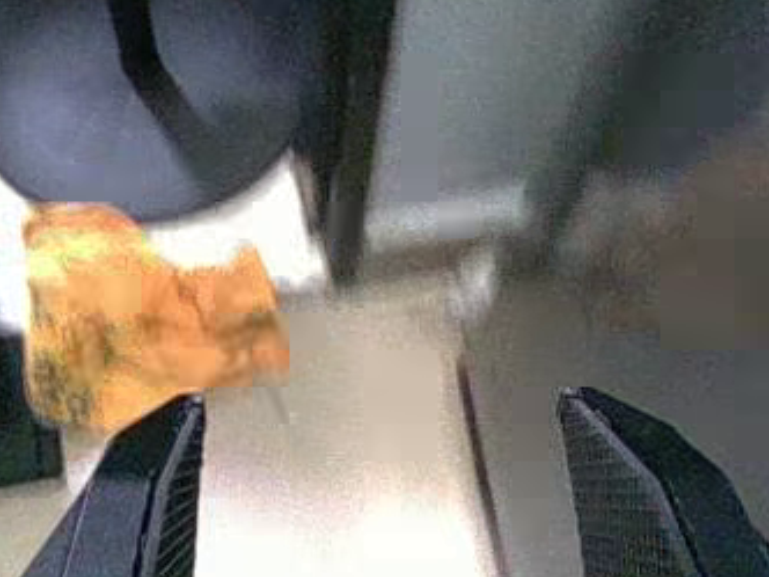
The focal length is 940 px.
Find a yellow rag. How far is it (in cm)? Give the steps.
Pixel: (147, 344)
Opposite edges: (23, 322), (278, 318)
Size in the image = sqrt((278 - 23)^2 + (322 - 318)^2) = 255 px
True size: about 21.7 cm
Depth = focal length * true size / size in the image = 940 * 21.7 / 255 = 80.0 cm
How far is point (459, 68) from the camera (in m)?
0.66
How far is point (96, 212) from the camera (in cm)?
84.1
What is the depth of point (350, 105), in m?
0.67
